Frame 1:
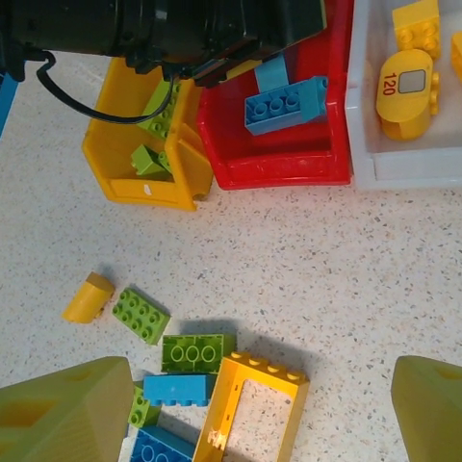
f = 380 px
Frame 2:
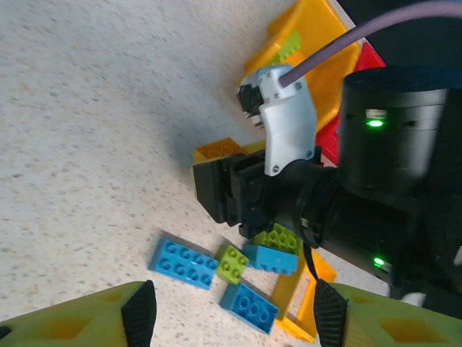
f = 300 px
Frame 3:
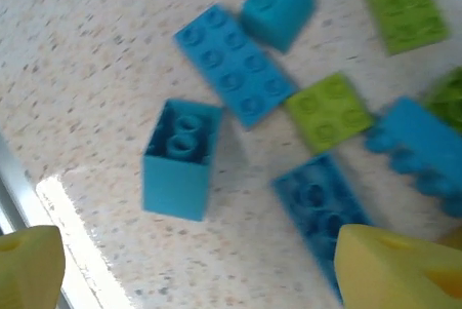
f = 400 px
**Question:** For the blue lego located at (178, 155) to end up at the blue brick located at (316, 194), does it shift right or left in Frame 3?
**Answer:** right

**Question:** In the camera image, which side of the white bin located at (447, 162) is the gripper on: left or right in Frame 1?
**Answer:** left

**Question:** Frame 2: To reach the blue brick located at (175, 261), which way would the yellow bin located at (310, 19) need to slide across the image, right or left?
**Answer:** left

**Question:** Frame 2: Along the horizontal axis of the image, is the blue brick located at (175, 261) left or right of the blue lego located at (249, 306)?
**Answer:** left

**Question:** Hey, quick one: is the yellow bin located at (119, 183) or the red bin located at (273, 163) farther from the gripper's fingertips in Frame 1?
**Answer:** yellow bin

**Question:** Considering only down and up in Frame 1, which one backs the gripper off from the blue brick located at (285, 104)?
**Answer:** down

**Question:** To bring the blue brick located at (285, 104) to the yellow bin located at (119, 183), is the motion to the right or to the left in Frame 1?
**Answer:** left

